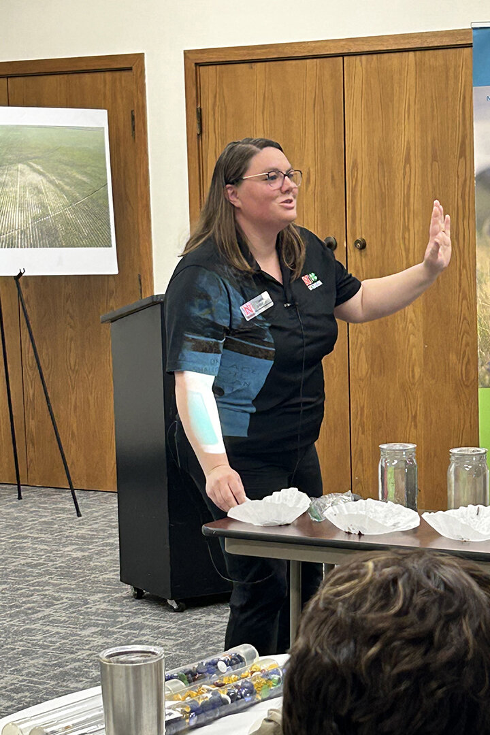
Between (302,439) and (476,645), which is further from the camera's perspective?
(302,439)

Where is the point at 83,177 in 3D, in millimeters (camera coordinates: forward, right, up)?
(5113, -831, 975)

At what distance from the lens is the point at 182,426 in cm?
232

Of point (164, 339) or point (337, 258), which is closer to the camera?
point (164, 339)

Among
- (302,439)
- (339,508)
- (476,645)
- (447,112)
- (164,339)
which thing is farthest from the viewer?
(447,112)

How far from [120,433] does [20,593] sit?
2.28 feet

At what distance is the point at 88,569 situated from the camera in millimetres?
3928

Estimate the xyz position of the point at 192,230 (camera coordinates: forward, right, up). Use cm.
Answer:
(242, -13, 33)

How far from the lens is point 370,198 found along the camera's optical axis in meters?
4.93

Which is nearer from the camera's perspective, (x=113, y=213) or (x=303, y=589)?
(x=303, y=589)

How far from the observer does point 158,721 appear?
1084 mm

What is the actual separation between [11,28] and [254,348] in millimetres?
3958

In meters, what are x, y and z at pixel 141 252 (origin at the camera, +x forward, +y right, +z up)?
(5.35, -0.55, 0.62)

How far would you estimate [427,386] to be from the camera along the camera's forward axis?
16.1ft

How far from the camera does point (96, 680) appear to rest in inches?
109

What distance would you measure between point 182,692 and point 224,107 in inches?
168

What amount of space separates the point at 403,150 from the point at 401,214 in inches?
12.1

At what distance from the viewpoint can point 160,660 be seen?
1083mm

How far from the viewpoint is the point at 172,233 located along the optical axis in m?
5.30

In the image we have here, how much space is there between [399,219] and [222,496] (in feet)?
10.1

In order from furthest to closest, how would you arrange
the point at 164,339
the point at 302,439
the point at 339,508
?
the point at 164,339, the point at 302,439, the point at 339,508

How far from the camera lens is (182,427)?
2.30 metres

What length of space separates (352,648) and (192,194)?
4.74 metres
